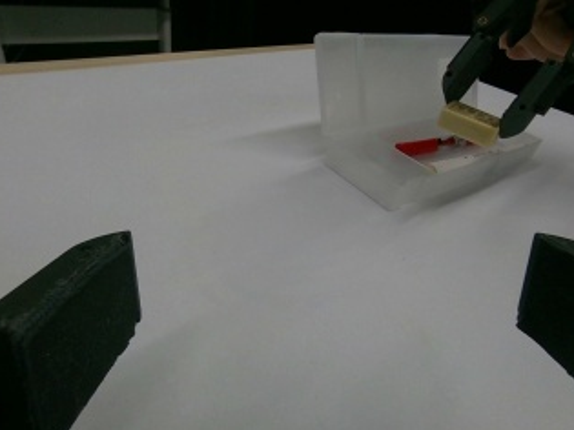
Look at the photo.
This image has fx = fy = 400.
Operator: Figure out the length of the cream eraser.
Robot: approximately 1.2 inches
Operator: Depth to the cream eraser, please.
Robot: approximately 8.4 inches
